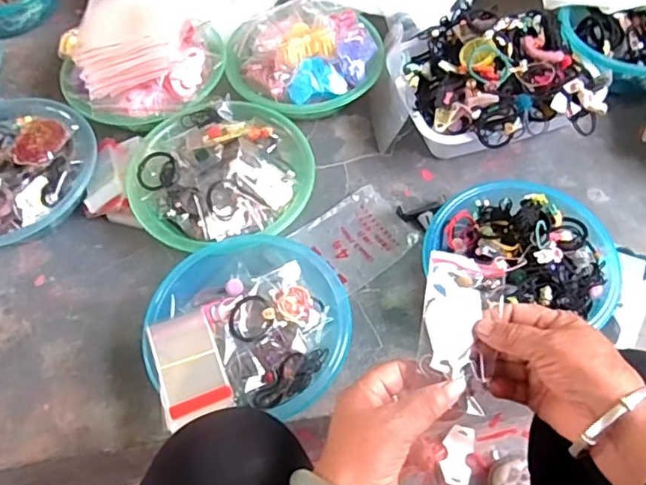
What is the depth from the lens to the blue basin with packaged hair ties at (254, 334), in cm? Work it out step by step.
Opposite edges: (143, 327), (352, 327)
Real size parallel to the image plane ≈ 24.3 cm
Size in the image = 352 - 143 = 209 px
Focal length ≈ 570 px
Distance from the camera = focal length * real size / size in the image = 570 * 24.3 / 209 = 66.3 cm
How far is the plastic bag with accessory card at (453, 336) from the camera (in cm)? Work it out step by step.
Opposite edges: (493, 262), (467, 414)
Real size parallel to the image plane ≈ 11.1 cm
Size in the image = sqrt((493 - 467)^2 + (414 - 262)^2) = 154 px
Distance from the camera = focal length * real size / size in the image = 570 * 11.1 / 154 = 41.1 cm
